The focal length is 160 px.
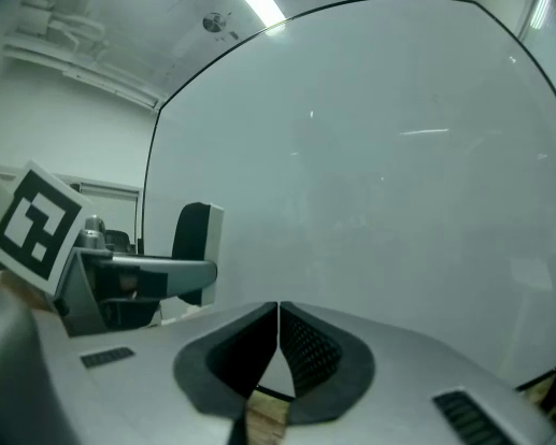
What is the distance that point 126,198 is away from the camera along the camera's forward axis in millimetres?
1499

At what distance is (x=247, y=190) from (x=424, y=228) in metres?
0.255

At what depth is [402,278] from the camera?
16.0cm

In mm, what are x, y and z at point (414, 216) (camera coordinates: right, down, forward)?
(160, -7, 158)

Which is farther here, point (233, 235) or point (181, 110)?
point (181, 110)

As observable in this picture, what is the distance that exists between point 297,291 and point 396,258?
136 mm

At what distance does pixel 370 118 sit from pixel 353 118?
0.024 metres

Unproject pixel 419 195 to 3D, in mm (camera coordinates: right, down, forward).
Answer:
(168, -32, 156)

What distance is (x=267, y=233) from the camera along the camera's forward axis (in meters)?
0.246

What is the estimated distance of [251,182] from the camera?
265 millimetres

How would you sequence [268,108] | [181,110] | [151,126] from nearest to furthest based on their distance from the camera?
[268,108] → [181,110] → [151,126]

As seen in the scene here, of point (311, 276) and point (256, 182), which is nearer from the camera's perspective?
point (311, 276)

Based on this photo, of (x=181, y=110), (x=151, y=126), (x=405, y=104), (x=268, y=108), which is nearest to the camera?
(x=405, y=104)

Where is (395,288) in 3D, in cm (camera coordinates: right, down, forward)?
(14.1, 7.9, 16.3)

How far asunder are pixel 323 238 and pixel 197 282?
155 millimetres

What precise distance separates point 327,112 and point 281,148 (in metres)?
0.090

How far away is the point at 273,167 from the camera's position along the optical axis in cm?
24.6

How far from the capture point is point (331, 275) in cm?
19.9

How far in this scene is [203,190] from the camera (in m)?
0.320

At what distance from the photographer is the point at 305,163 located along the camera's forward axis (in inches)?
8.78

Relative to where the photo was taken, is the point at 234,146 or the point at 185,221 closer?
the point at 185,221

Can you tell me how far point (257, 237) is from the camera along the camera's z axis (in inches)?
9.97

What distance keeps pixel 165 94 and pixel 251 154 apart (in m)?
2.196
